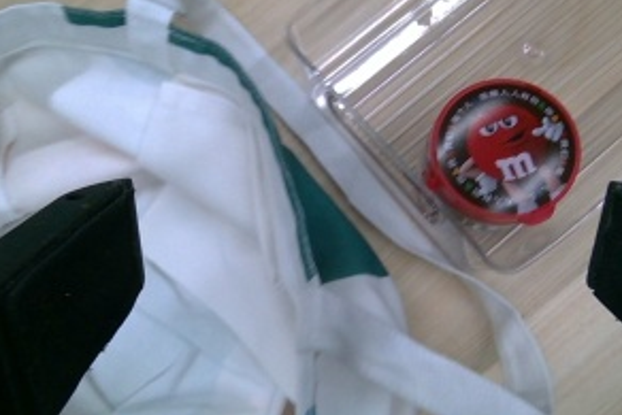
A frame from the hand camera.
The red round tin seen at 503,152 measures 6 centimetres across.
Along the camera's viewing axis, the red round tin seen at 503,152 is 20 centimetres out.
